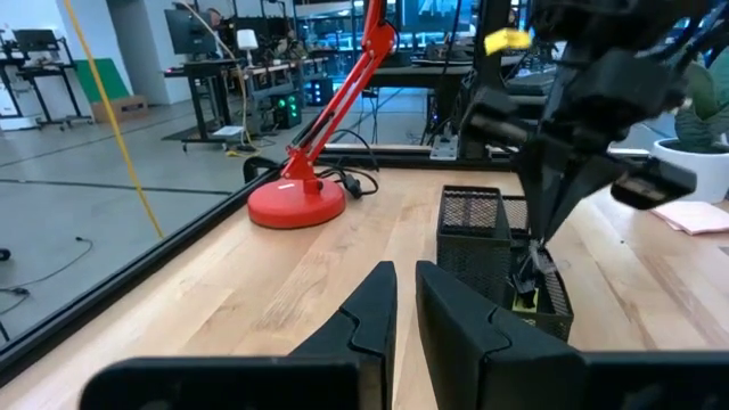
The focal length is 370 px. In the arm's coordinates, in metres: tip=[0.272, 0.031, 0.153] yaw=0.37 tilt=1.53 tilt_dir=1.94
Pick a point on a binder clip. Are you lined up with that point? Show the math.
Binder clip: at (527, 283)
Spot straight below the gripper: below the image
Gap right in the image ≈ 0.129 m
Gap up in the image ≈ 0.187 m
Image right, in the arm's axes = (cos(yaw), sin(yaw)) = (cos(0.37), sin(0.37)) = (0.932, 0.362)
Image up, in the arm's axes = (-sin(yaw), cos(yaw)) = (-0.362, 0.932)
Move = gap right × image right + gap up × image up = 0.129 × (0.932, 0.362) + 0.187 × (-0.362, 0.932) = (0.053, 0.221) m
Goal = tip + move = (0.272, 0.031) + (0.053, 0.221) = (0.325, 0.252) m
Length of the move = √(0.053² + 0.221²) = 0.227 m
Lined up (within 0.02 m)? 0.227 ≥ 0.02, so no
